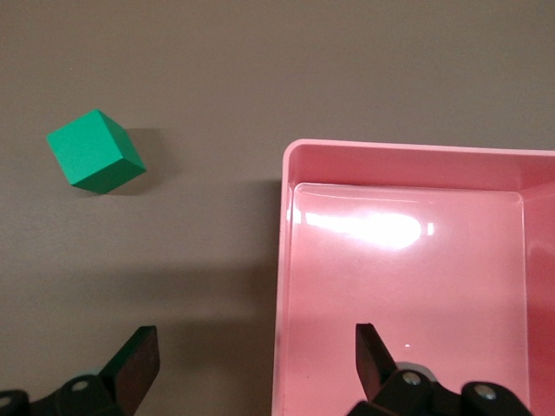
jaws-to-green foam cube translation:
left 13.7 centimetres, then up 9.0 centimetres, then forward 12.2 centimetres
the shallow pink plastic tray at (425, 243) distance from fingertips:
21.2 centimetres
